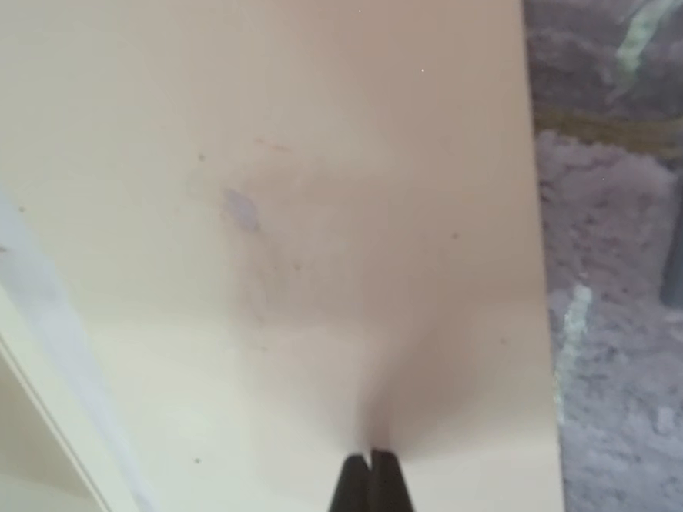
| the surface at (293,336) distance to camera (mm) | 98 |
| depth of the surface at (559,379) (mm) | 92 |
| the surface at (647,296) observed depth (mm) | 79 |
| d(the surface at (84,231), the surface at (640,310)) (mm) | 94 |
